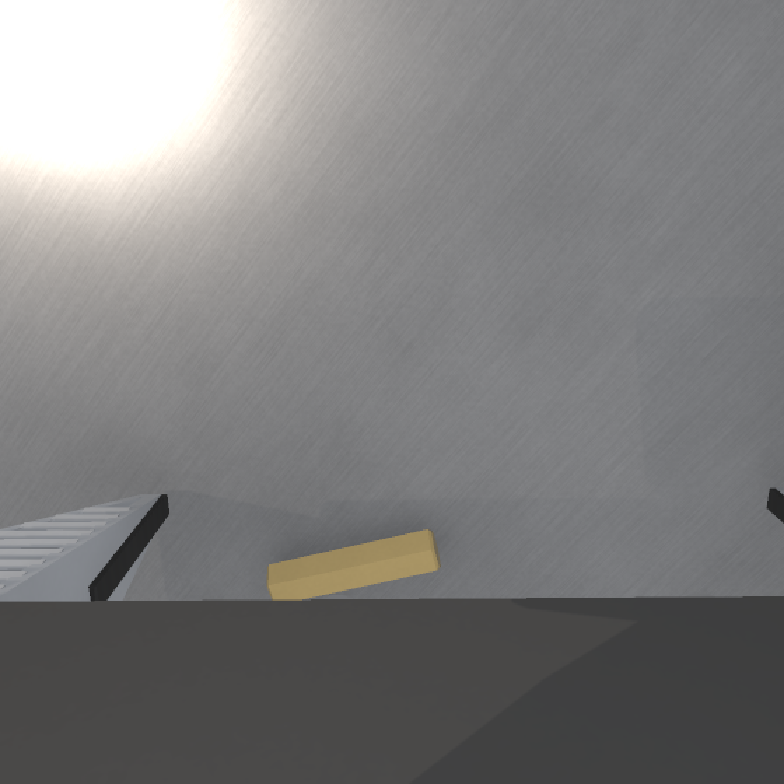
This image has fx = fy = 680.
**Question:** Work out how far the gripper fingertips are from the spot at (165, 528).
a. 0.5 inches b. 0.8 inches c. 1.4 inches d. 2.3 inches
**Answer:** d. 2.3 inches

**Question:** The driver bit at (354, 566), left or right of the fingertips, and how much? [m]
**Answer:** 0.020 metres to the left

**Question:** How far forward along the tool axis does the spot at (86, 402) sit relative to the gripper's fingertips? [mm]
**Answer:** 5 millimetres

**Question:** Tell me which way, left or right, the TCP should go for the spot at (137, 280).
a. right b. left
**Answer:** b. left

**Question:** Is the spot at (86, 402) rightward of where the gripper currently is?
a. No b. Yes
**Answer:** a. No

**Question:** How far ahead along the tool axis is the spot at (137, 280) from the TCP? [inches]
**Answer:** 0.2 inches

